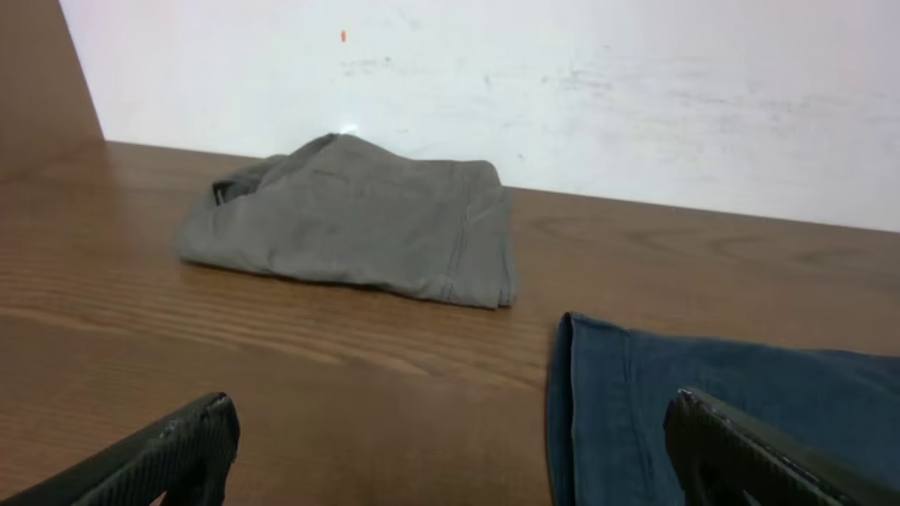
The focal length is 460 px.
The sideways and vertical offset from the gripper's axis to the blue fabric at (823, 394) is 25.5 centimeters to the right and 15.1 centimeters down.
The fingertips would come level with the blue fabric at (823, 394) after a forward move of 16.6 centimeters.
